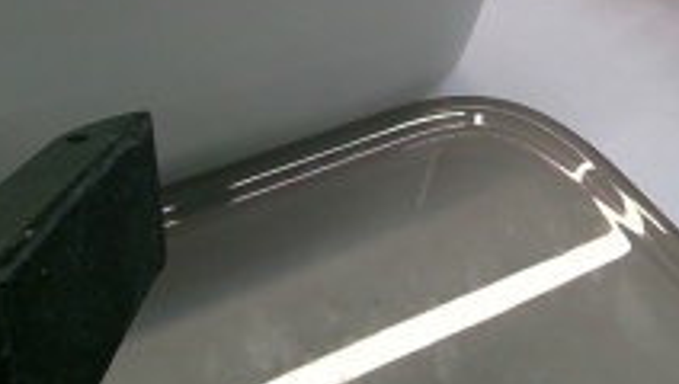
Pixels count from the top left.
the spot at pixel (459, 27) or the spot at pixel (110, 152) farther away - The spot at pixel (459, 27).
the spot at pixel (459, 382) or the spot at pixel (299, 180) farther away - The spot at pixel (299, 180).
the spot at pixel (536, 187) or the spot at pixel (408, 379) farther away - The spot at pixel (536, 187).
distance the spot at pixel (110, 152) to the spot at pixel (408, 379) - 7.4 cm.
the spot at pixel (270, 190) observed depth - 15.5 cm.
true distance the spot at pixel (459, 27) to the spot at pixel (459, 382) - 8.0 cm.
